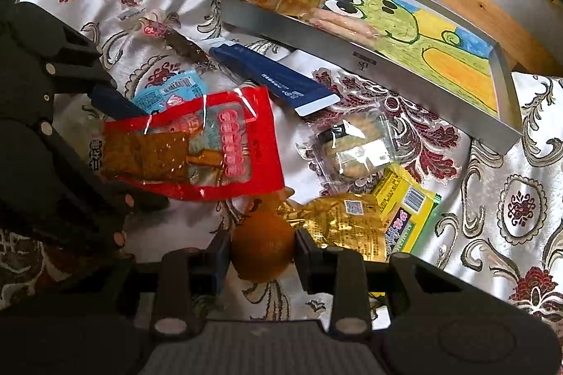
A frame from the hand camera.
Would a camera move just long enough to touch the orange ball be too short to touch the gold packet near (346, 219)?
Answer:
yes
Of the two upright gridlines in a rule-of-thirds overlay, which one, right or left, is closer to the tray near (434, 59)?
Answer:
right
Making a collage where they overlap and the real depth order is kept, which of the orange ball or the gold packet near (346, 219) goes in front?
Answer:
the orange ball
If the goal is to get the tray near (434, 59) nearer the photo's vertical midline, should I tap its right or left side?
Answer:
right
